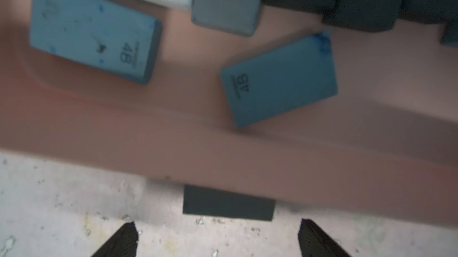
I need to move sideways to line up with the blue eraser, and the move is 5 cm to the left.
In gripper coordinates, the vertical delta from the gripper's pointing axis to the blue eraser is 8 cm up.
